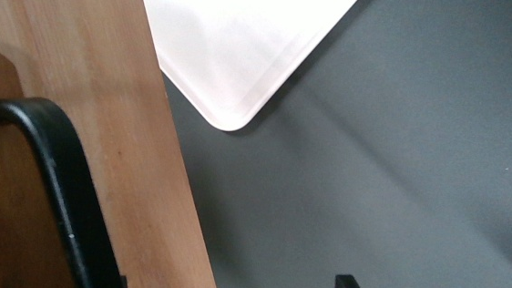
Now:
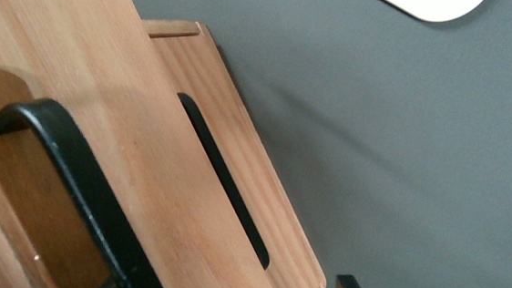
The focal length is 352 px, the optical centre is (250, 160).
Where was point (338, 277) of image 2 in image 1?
on the gripper
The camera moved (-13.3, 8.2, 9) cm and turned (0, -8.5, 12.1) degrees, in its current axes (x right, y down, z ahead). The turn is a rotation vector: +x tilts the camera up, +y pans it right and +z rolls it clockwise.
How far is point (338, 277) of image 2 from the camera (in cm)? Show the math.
Match in image 1: it moves with the camera, so can't triangulate
Estimated depth ≈ 13.7 cm
